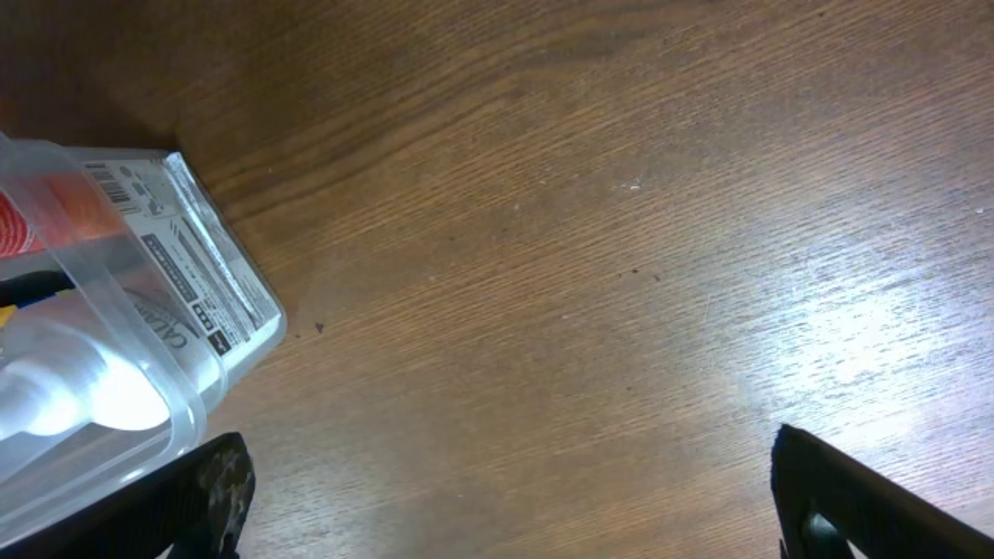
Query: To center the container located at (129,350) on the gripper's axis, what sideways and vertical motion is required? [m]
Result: Left 0.123 metres, then down 0.021 metres.
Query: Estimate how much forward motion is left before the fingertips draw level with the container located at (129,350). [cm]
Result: Around 7.0 centimetres.
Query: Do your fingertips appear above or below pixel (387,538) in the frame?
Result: Above.
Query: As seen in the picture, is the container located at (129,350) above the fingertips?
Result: Yes.
